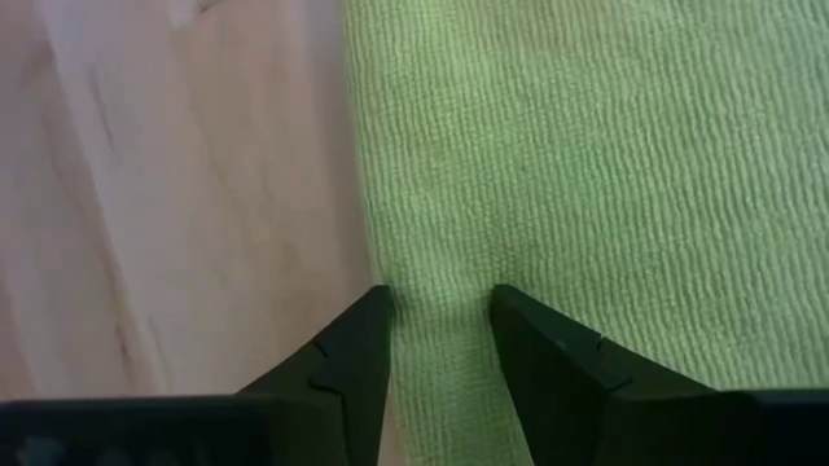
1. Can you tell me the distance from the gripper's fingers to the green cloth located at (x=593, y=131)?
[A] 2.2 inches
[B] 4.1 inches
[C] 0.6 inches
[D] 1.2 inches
[A]
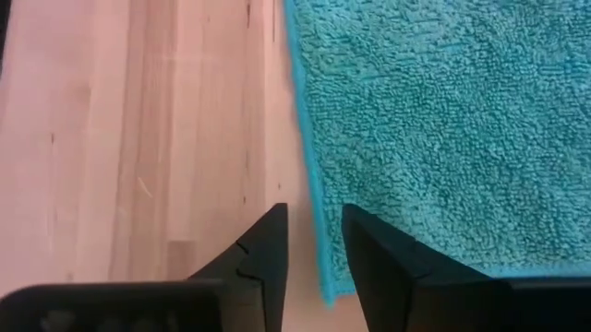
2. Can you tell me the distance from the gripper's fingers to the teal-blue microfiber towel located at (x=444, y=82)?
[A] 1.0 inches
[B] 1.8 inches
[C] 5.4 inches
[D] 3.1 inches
[D]
